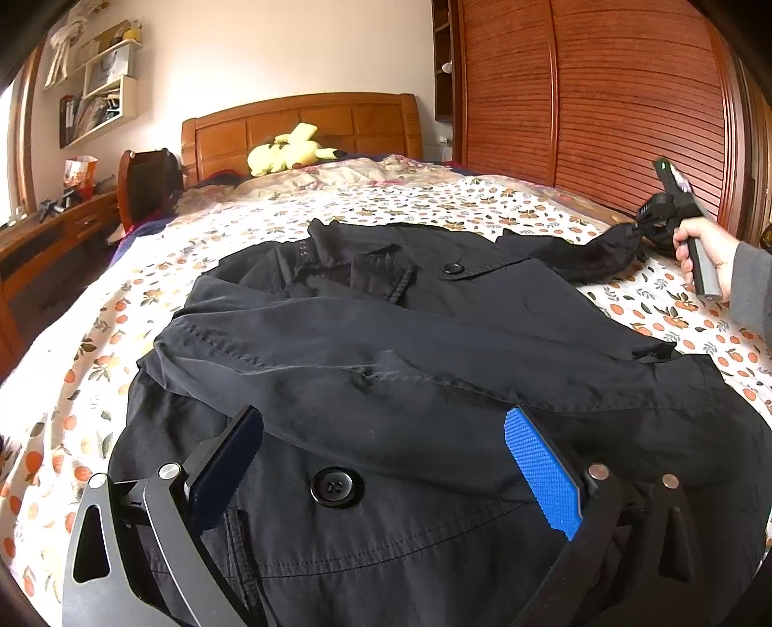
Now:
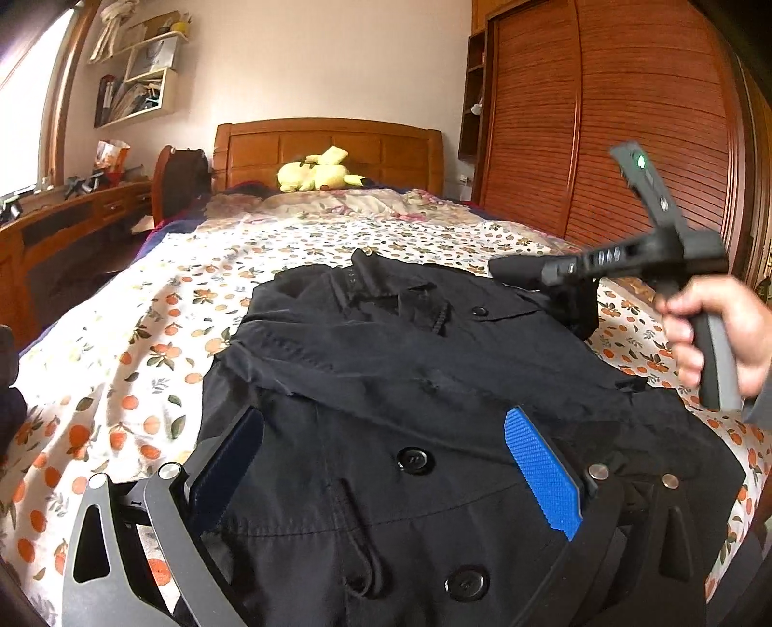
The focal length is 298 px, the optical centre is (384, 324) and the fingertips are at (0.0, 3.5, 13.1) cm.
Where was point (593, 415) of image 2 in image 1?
[605, 401]
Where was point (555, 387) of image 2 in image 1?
[551, 362]
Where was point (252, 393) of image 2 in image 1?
[166, 402]
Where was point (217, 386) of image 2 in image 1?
[136, 396]
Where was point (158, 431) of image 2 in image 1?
[92, 450]
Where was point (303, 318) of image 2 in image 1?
[238, 304]
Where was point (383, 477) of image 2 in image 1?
[291, 512]
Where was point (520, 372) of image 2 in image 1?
[503, 343]
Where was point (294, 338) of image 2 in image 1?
[219, 329]
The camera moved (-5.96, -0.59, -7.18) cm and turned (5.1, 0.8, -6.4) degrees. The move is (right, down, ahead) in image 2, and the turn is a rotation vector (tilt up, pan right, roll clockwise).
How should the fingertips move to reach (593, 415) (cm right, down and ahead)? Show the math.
In image 1: (605, 401)
Lens distortion: too large to triangulate
Depth by eye ≈ 21.9 cm
Right of the camera ≈ 19.7 cm
Down from the camera ≈ 8.6 cm
From the fingertips = (right, down, depth) - fingertips = (19.7, 8.6, 21.9) - (0.0, 3.5, 13.1) = (19.7, 5.1, 8.8) cm
Is that point where the fingertips would close? no
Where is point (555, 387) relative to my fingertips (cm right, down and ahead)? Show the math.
In image 1: (551, 362)
Lens distortion: too large to triangulate
Depth by eye ≈ 26.8 cm
Right of the camera ≈ 17.8 cm
Down from the camera ≈ 6.5 cm
From the fingertips = (right, down, depth) - fingertips = (17.8, 6.5, 26.8) - (0.0, 3.5, 13.1) = (17.8, 3.0, 13.7) cm
Is that point where the fingertips would close? no
